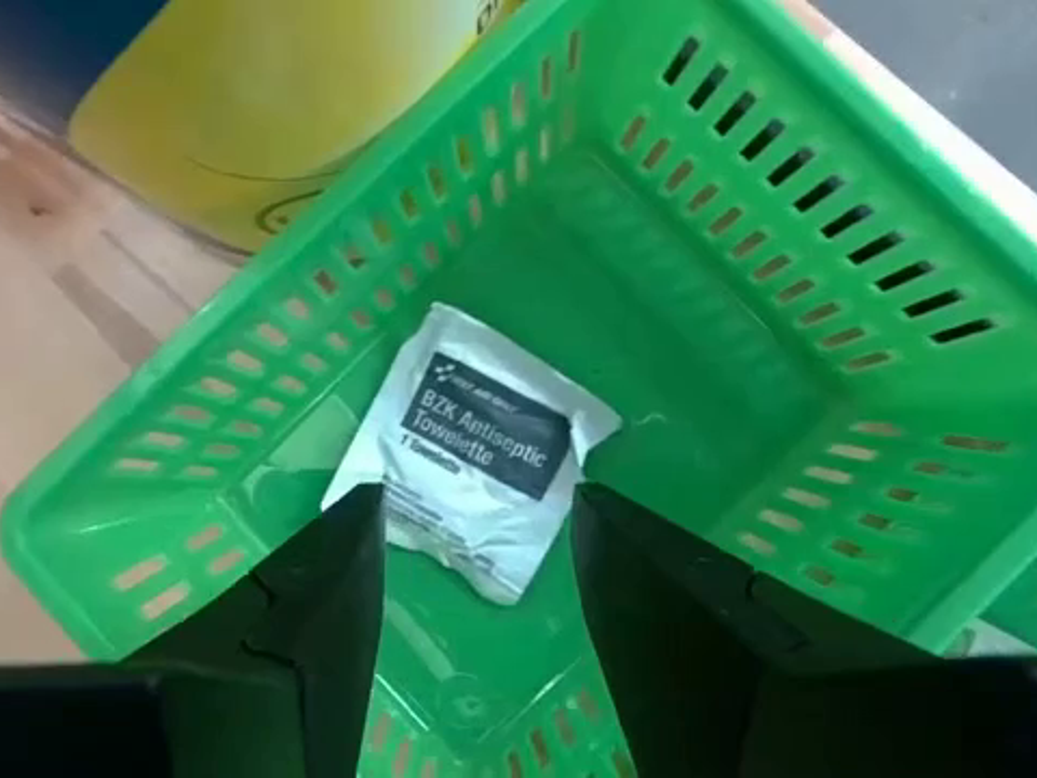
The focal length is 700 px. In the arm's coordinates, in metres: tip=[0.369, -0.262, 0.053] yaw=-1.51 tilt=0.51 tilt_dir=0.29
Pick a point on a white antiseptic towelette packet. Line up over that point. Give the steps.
White antiseptic towelette packet: at (467, 450)
Going straight down, the gripper lands at: (494, 501)
Error right in the picture: about -0.006 m
Error up in the picture: about 0.012 m
Picture right, in the arm's axes = (cos(yaw), sin(yaw)) = (cos(-1.51), sin(-1.51)) = (0.061, -0.998)
Picture up, in the arm's axes = (-sin(yaw), cos(yaw)) = (0.998, 0.061)
Move = error right * picture right + error up * picture up = -0.006 * (0.061, -0.998) + 0.012 * (0.998, 0.061) = (0.012, 0.007) m
New position = tip + move = (0.369, -0.262) + (0.012, 0.007) = (0.381, -0.255) m
Distance to move = sqrt(0.012^2 + 0.007^2) = 0.014 m
Lined up to begin with (within 0.02 m)? 0.014 < 0.02, so yes
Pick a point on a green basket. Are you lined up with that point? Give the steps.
Green basket: at (733, 411)
Going straight down, the gripper lands at: (494, 501)
Error right in the picture: about 0.054 m
Error up in the picture: about 0.021 m
Picture right, in the arm's axes = (cos(yaw), sin(yaw)) = (cos(-1.51), sin(-1.51)) = (0.061, -0.998)
Picture up, in the arm's axes = (-sin(yaw), cos(yaw)) = (0.998, 0.061)
Move = error right * picture right + error up * picture up = 0.054 * (0.061, -0.998) + 0.021 * (0.998, 0.061) = (0.024, -0.053) m
New position = tip + move = (0.369, -0.262) + (0.024, -0.053) = (0.393, -0.315) m
Distance to move = sqrt(0.024^2 + (-0.053)^2) = 0.058 m
Lined up (within 0.02 m)? 0.058 >= 0.02, so no
